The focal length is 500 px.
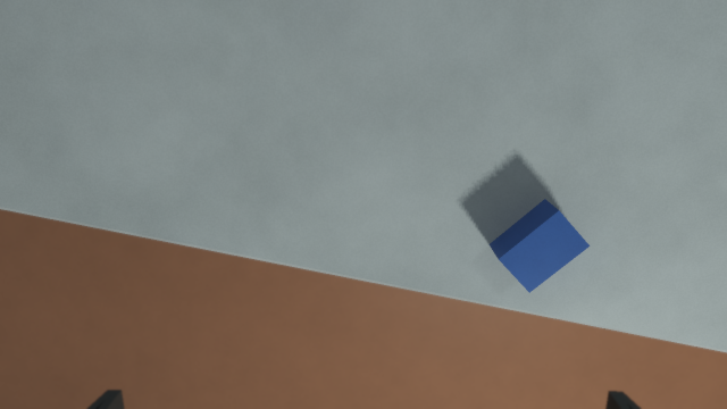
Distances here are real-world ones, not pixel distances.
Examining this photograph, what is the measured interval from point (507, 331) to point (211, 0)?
110.3 cm

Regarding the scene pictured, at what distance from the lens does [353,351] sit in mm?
1169

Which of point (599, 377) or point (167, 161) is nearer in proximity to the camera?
point (167, 161)

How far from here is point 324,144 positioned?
0.203 meters

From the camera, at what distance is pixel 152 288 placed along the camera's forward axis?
1.126 metres

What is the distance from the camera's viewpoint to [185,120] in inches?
7.90

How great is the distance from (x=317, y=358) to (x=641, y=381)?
30.53 inches

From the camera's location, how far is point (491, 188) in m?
0.208

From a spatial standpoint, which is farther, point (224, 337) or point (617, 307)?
point (224, 337)

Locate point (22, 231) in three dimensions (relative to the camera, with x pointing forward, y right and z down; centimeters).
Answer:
(108.8, -74.9, 5.9)

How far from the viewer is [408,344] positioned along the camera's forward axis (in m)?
1.162

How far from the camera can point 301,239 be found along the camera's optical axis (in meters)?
0.215

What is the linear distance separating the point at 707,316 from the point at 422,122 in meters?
0.158

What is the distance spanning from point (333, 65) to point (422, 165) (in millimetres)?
54

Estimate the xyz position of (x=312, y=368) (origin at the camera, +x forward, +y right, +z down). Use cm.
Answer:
(118.4, -12.1, 39.2)

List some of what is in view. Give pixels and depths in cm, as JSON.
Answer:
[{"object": "block", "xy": [539, 245], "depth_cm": 19.7}]

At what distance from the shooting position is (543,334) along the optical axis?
3.777ft

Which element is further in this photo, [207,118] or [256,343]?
[256,343]
